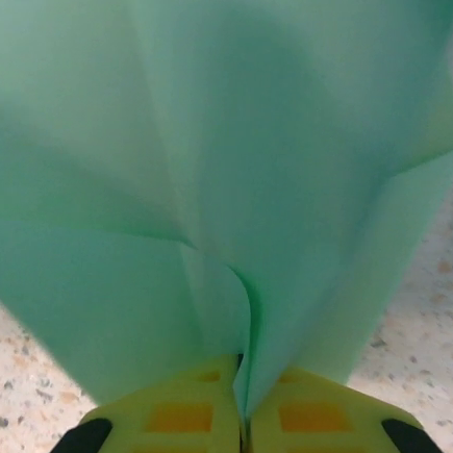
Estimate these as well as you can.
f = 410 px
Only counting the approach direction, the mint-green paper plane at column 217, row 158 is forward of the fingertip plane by 1 centimetre.
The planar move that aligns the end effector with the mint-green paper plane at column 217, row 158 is 1 centimetre to the left and 5 centimetres up.
